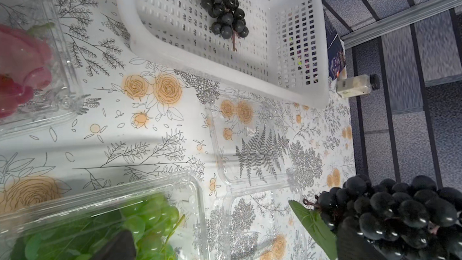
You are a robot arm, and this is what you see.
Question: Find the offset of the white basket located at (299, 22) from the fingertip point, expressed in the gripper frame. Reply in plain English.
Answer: Estimate: 5.2 inches to the right, 1.7 inches up and 15.8 inches forward.

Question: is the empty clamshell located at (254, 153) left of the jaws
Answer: Nope

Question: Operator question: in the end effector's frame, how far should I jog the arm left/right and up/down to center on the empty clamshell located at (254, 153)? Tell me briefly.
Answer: Go 1.6 inches to the right and 5.8 inches down.

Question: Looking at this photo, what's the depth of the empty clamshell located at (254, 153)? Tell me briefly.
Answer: About 15.3 inches.

